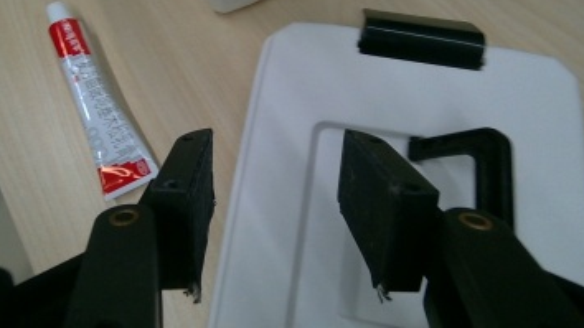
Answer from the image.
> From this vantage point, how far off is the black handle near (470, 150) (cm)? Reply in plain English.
The distance from the camera to the black handle near (470, 150) is 14.8 cm.
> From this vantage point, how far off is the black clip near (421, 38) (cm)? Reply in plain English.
The distance from the camera to the black clip near (421, 38) is 19.8 cm.
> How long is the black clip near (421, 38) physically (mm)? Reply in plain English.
In the real world, the longest dimension of the black clip near (421, 38) is about 67 mm.
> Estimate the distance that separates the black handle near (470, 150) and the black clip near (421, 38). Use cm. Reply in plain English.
Taking depth into account, the black handle near (470, 150) and the black clip near (421, 38) are 7.8 cm apart.
